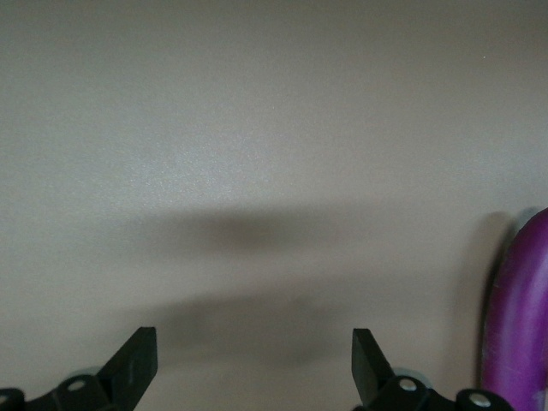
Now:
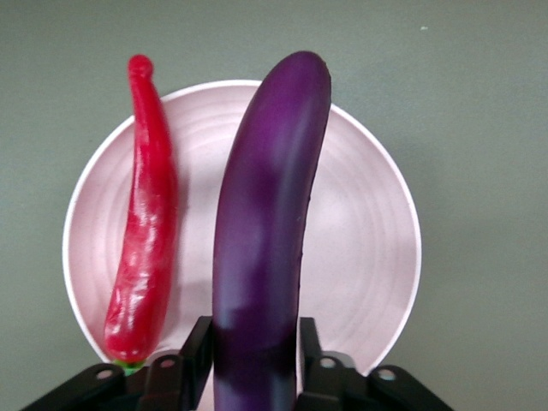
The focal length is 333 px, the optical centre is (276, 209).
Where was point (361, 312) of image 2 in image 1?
out of view
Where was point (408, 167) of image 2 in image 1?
out of view
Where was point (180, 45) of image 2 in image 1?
out of view
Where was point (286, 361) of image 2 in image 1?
moved
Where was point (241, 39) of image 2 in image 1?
out of view
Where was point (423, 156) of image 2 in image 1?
out of view
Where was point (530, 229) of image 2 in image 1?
[27, 330]
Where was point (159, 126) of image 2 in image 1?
out of view
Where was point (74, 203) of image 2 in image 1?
out of view
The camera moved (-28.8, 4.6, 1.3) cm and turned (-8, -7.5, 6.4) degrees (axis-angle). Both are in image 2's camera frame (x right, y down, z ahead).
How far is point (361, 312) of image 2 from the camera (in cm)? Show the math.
Match in image 1: out of view, so can't triangulate
Depth ≈ 21.1 cm
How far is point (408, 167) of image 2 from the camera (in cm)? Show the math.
Match in image 1: out of view, so can't triangulate
Depth ≈ 20.9 cm
